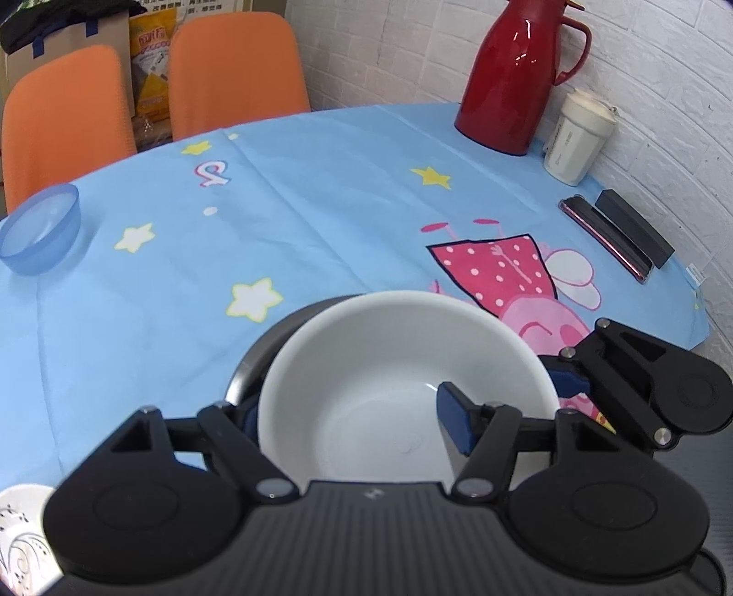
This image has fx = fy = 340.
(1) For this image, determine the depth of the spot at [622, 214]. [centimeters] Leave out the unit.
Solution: 39.9
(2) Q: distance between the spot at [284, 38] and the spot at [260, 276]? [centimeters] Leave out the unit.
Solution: 82.4
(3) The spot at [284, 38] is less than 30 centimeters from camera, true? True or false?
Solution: false
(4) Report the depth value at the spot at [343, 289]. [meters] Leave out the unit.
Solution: 0.237
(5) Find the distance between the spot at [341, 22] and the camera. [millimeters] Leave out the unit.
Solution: 735
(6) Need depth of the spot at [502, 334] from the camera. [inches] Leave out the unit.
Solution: 5.1
